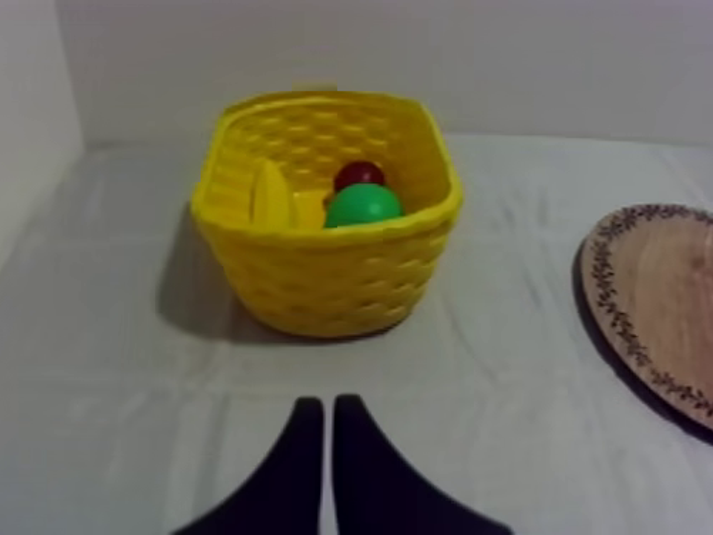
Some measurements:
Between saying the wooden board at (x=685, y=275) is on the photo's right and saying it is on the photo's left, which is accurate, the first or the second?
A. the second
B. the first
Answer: B. the first
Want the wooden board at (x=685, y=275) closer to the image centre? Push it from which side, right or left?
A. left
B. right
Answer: B. right
